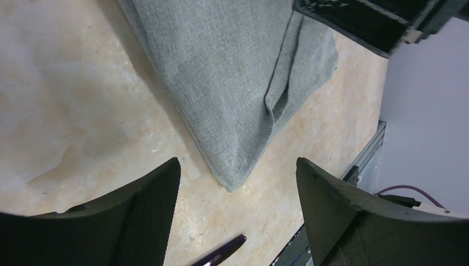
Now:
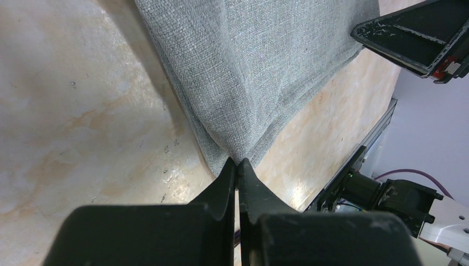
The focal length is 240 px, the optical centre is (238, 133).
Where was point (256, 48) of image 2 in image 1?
[239, 91]
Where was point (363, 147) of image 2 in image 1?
[355, 167]
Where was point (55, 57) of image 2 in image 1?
[115, 107]
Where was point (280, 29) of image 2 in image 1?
[256, 76]
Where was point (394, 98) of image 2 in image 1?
[382, 121]
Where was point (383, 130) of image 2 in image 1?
[376, 151]
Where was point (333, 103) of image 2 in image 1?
[315, 128]
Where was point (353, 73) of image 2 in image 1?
[330, 102]
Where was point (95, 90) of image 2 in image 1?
[135, 125]
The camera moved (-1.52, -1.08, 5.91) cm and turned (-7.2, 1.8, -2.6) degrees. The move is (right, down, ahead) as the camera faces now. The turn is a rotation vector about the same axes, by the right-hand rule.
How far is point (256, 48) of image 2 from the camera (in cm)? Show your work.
Match in image 1: (239, 91)
Lens distortion: small
Corrected for the turn = (239, 91) rotated by (7.2, -1.8, 2.6) degrees = (234, 59)
Shift in x = 234 - 256 = -22 px
Pixels from centre = 234 - 238 = -4 px
Depth = (focal length * move right - pixels from centre * move ahead) / shift = (240 * (-1.52) - (-4) * 5.91) / (-22) = (-364.8 - (-23.64)) / (-22) = -341.16 / (-22) = 15.5 cm
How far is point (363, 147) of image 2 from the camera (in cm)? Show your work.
Match in image 1: (355, 167)
Lens distortion: small
Corrected for the turn = (355, 167) rotated by (7.2, -1.8, 2.6) degrees = (344, 141)
Shift in x = 344 - 363 = -19 px
Pixels from centre = 344 - 238 = 106 px
Depth = (focal length * move right - pixels from centre * move ahead) / shift = (240 * (-1.52) - 106 * 5.91) / (-19) = (-364.8 - 626.46) / (-19) = -991.26 / (-19) = 52.2 cm
